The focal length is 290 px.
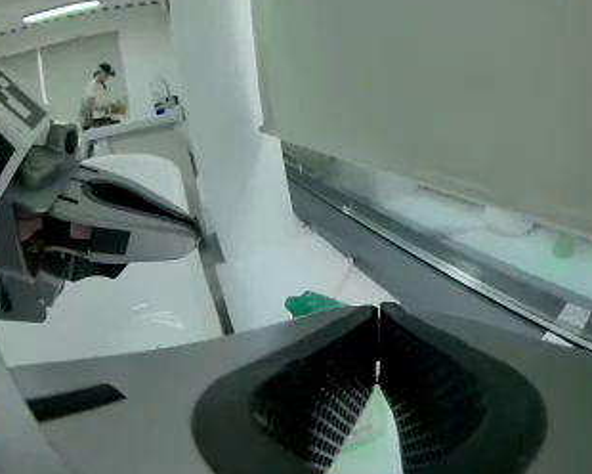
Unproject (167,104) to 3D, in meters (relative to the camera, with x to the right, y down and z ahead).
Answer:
(-0.701, -0.643, 1.399)

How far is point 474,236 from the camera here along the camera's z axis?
1.716ft

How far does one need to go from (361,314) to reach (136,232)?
0.552ft

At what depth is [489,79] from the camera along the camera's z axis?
0.138 metres

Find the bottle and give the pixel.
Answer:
(308, 304)

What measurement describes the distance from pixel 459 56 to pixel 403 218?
533mm

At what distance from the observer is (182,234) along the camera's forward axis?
0.732 feet

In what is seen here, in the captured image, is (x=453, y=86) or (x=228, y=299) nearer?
(x=453, y=86)

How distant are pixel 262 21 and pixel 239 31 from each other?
3.66 inches

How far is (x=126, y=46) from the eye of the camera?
3633 mm

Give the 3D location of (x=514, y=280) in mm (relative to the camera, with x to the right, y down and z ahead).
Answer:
(352, 92, 401)

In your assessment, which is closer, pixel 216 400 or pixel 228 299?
pixel 216 400

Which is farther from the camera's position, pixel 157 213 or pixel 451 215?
pixel 451 215

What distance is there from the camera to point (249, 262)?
754mm

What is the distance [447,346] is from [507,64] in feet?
0.546

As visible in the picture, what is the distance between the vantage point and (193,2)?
50.2 centimetres

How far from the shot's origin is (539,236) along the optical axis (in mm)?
444

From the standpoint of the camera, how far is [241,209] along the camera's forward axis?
2.511 ft
